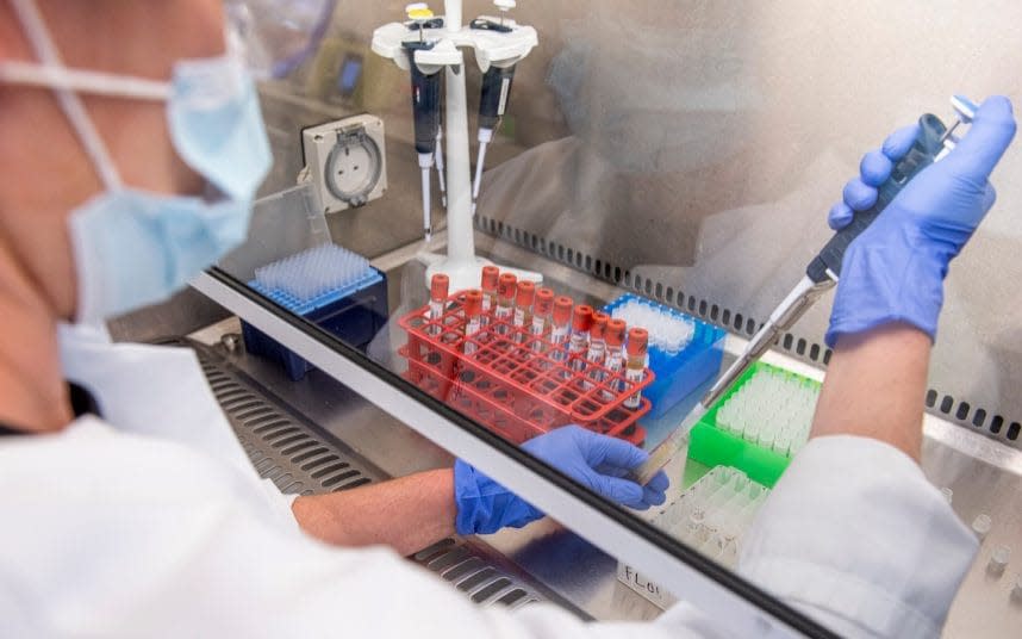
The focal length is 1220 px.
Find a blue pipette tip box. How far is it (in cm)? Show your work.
Location: (326, 314)
Edge pixels: (245, 347), (386, 297)
Size in pixels = sqrt((386 - 245)^2 + (347 - 297)^2) = 150 px
Actual size: about 10.7 cm
Distance = focal length * actual size / size in pixels = 1220 * 10.7 / 150 = 87.0 cm
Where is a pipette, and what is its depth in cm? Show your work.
Location: (817, 274)
Edge pixels: (639, 482), (967, 99)
Size in pixels = sqrt((967 - 639)^2 + (482 - 99)^2) = 504 px
Actual size: about 32.6 cm
Distance = focal length * actual size / size in pixels = 1220 * 32.6 / 504 = 78.9 cm
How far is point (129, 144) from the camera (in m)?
0.526
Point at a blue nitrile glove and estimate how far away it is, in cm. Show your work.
Location: (915, 227)
Edge pixels: (832, 346), (998, 95)
Size in pixels = sqrt((998 - 832)^2 + (346 - 95)^2) = 301 px
Actual size: about 17.5 cm
Distance = focal length * actual size / size in pixels = 1220 * 17.5 / 301 = 70.9 cm
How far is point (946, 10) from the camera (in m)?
0.744
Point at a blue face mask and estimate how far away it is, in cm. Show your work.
Location: (176, 225)
Edge pixels: (93, 321), (253, 85)
Size in pixels = sqrt((253 - 93)^2 + (321 - 85)^2) = 285 px
Actual size: about 12.7 cm
Distance = focal length * actual size / size in pixels = 1220 * 12.7 / 285 = 54.4 cm
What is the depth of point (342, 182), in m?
0.989
